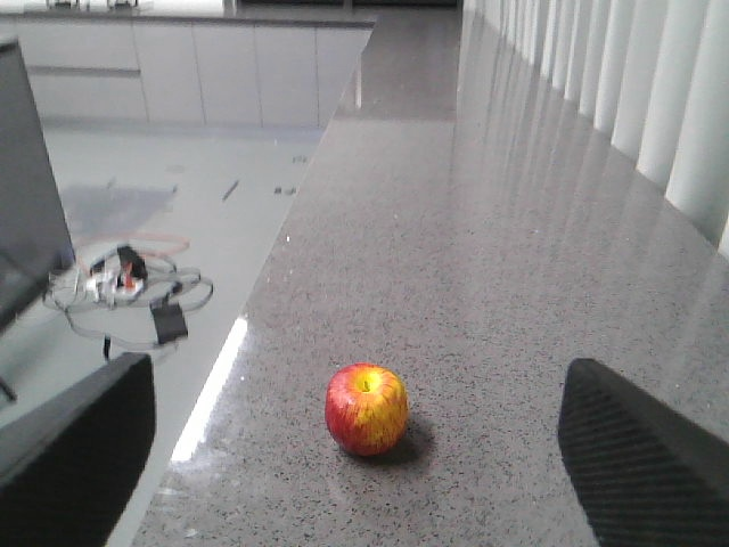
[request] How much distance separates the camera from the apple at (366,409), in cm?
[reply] 45.8 centimetres
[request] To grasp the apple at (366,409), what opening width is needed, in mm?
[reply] 69 millimetres
